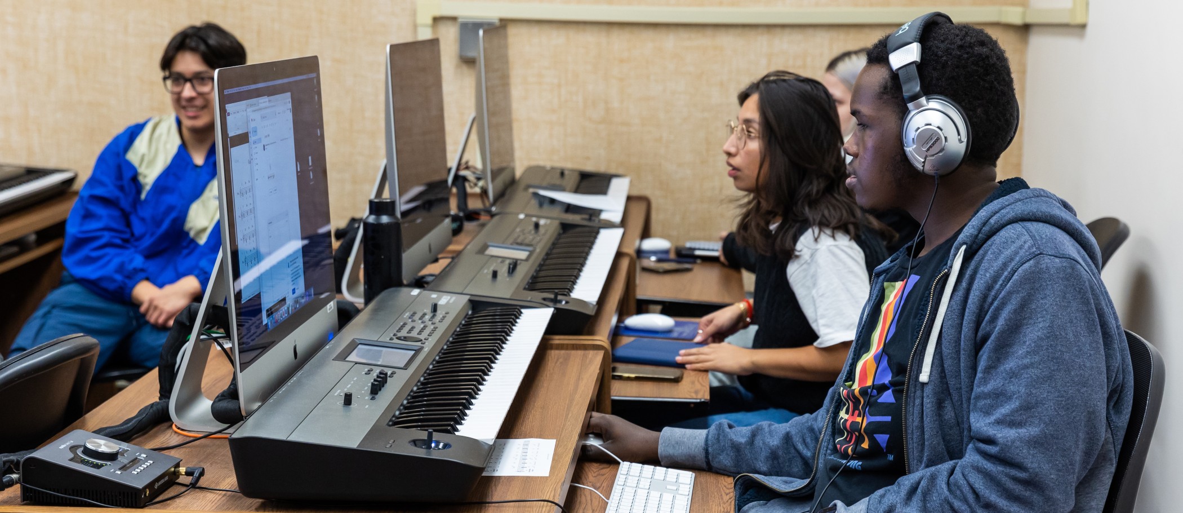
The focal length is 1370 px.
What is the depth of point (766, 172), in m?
2.830
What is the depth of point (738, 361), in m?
2.681
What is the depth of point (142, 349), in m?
3.223
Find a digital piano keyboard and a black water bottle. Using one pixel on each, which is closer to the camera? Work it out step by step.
Digital piano keyboard: at (393, 402), depth ≈ 194.4 cm
Black water bottle: at (381, 248), depth ≈ 248.3 cm
Depths: 194.4 < 248.3
Closer to the camera: digital piano keyboard
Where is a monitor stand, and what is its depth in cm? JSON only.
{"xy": [194, 364], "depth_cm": 209.0}
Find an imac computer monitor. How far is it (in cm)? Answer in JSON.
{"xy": [275, 220], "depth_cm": 204.3}
